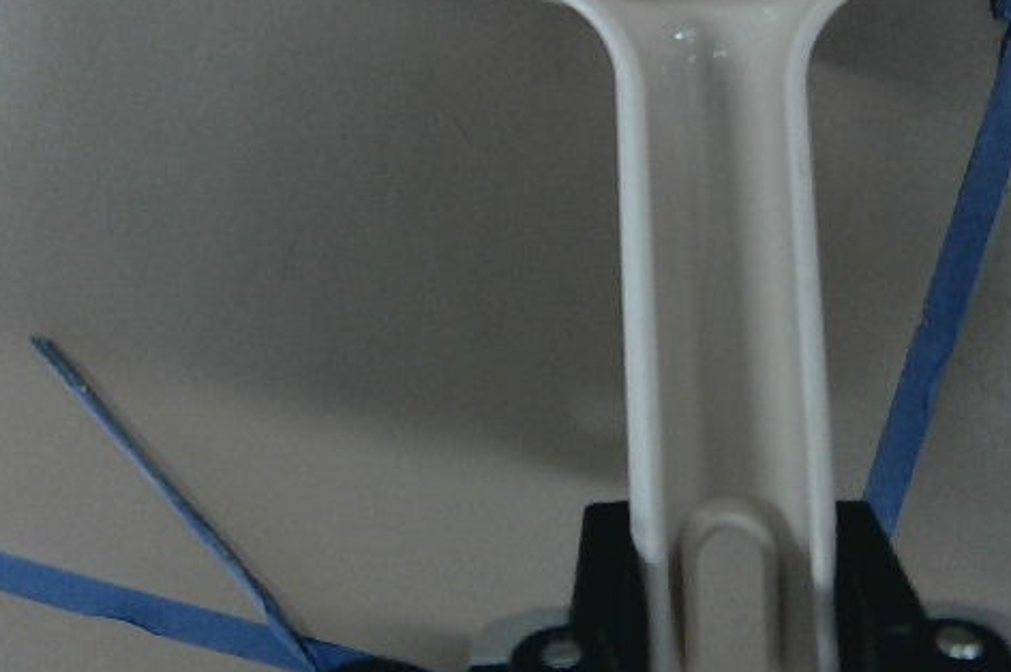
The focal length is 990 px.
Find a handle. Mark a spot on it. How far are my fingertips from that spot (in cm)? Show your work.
Where the fingertips would meet: at (727, 571), depth ≈ 16.0 cm
Handle: at (718, 217), depth ≈ 16.0 cm
Forward = object depth - fingertip depth = 16.0 - 16.0 = 0.0 cm
Right of the fingertips ≈ -0.1 cm
Down from the fingertips ≈ -5.7 cm
Total distance = √(forward² + right² + down²) = √(0.0² + (-0.1)² + (-5.7)²) = 5.7 cm
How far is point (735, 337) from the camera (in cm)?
15.5
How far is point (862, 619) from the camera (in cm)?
12.0
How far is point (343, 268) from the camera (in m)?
0.235
